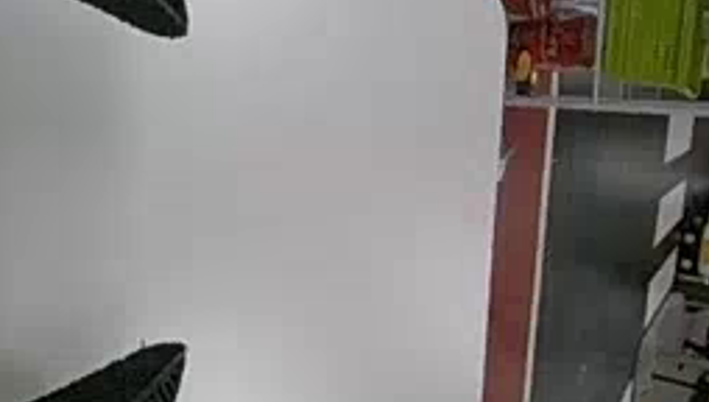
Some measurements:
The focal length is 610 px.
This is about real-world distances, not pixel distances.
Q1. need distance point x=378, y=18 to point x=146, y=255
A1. 8.1 in

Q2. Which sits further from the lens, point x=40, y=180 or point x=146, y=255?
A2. point x=146, y=255

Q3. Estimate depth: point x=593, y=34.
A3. 55.7 in

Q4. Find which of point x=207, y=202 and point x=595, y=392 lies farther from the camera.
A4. point x=595, y=392

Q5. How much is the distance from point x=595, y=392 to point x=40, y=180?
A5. 194.8 in

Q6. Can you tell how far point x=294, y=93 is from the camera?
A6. 13.2 in

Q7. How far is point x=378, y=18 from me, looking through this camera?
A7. 15.1 in

